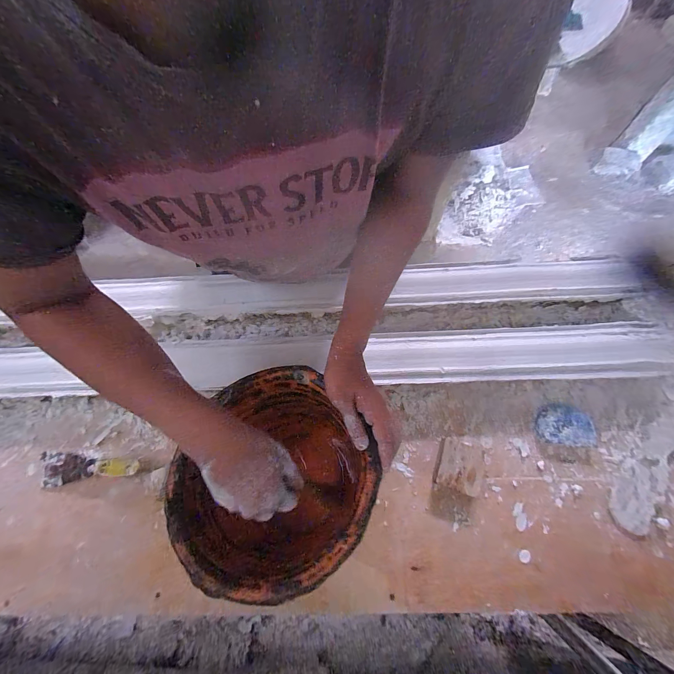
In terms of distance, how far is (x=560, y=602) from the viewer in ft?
1.403

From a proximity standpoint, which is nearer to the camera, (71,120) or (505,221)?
(71,120)

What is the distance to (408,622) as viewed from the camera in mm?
999

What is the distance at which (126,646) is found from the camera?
97.6 cm

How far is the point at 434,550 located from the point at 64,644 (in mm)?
1339

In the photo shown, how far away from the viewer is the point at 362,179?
10.97 inches

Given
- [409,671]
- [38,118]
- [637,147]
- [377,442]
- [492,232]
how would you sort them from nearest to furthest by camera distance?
[38,118] < [377,442] < [409,671] < [492,232] < [637,147]

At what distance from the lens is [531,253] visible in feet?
5.069

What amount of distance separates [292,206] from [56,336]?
278 mm

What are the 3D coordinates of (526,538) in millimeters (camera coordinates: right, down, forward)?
(297, 315, 466)

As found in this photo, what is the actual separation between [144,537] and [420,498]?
466mm

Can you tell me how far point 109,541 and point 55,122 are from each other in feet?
1.998

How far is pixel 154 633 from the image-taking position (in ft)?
3.297

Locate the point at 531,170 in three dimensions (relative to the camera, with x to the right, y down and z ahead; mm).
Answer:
(1191, -1022, 1824)

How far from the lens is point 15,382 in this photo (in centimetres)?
55.1

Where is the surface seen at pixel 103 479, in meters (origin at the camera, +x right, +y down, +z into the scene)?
(-0.417, 0.255, 0.532)

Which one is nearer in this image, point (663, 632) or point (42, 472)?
point (42, 472)

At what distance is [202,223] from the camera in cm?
28.7

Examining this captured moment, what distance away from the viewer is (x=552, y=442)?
1.643ft

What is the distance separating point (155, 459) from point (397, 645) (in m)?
1.018

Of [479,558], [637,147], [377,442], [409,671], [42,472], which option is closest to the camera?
[377,442]

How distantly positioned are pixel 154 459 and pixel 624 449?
812 mm

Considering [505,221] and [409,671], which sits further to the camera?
[505,221]
